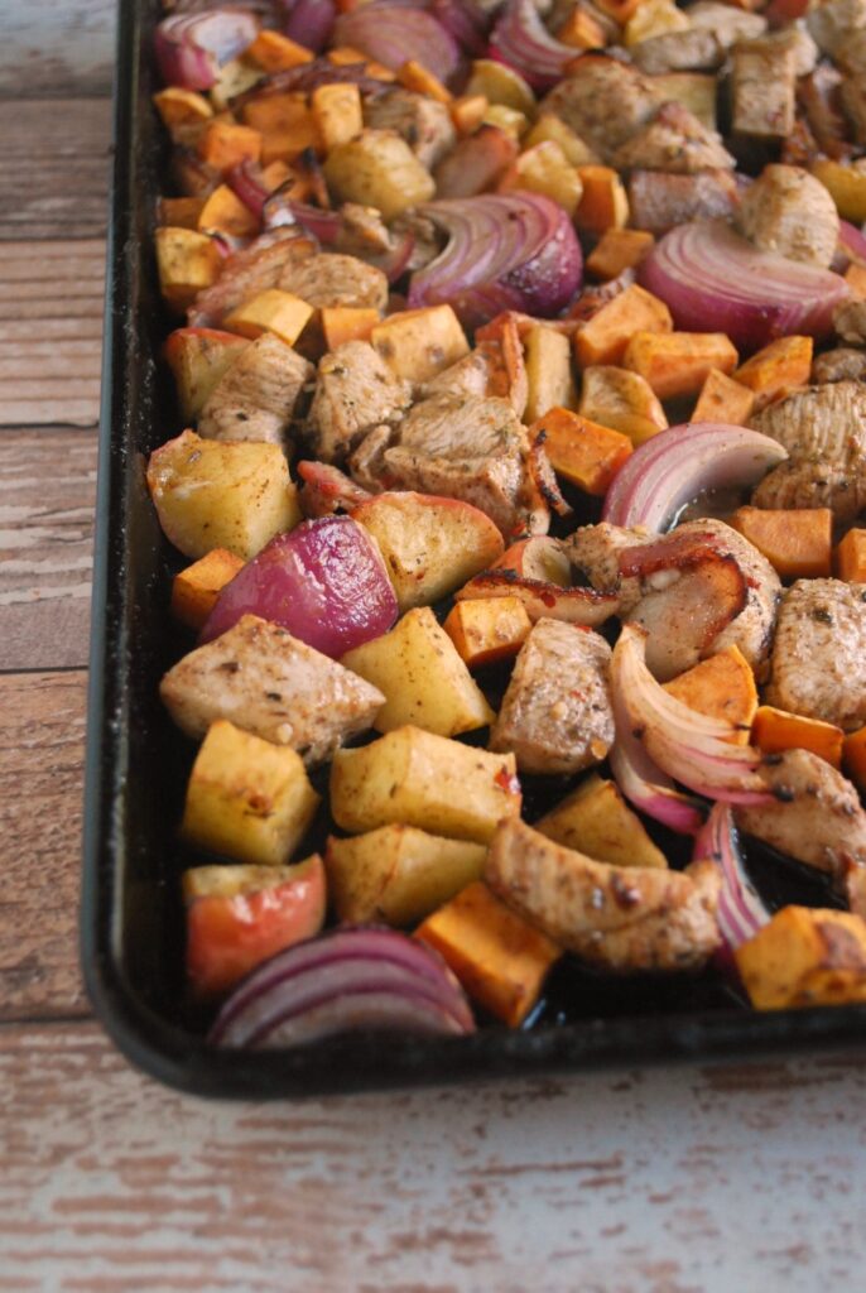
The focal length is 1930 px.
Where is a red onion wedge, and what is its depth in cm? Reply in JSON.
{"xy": [344, 990], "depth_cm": 39.4}
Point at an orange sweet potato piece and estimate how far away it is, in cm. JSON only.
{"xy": [491, 952], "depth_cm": 41.0}
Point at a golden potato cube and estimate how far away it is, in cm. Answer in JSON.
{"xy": [424, 787], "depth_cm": 43.4}
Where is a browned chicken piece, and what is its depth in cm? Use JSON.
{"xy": [606, 903], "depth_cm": 40.7}
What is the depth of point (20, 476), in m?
0.583
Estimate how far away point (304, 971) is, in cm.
39.6
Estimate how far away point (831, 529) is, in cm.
53.3
